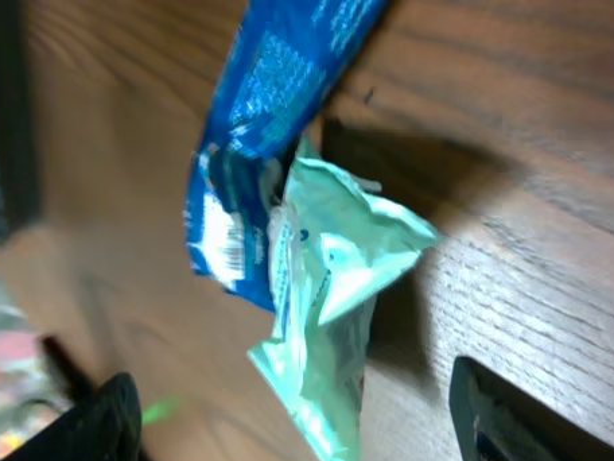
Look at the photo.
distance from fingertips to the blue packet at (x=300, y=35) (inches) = 4.6
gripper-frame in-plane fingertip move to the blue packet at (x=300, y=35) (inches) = right: 0.2, up: 2.9
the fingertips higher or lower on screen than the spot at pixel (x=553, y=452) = higher
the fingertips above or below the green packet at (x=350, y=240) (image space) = below
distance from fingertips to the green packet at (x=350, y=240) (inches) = 2.5
